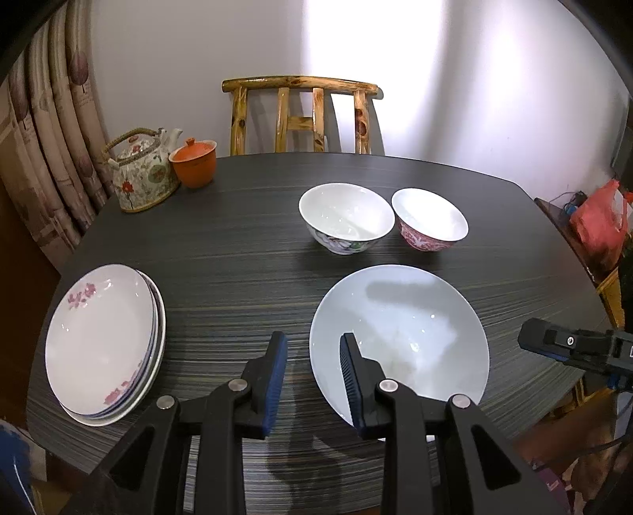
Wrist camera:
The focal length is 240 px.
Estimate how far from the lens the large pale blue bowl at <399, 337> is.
21.6cm
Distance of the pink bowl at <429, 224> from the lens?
32.8cm
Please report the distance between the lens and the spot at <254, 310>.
24.3cm
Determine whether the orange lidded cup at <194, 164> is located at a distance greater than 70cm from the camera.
no
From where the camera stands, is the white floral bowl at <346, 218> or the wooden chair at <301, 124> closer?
the white floral bowl
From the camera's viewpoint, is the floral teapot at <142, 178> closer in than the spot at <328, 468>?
no
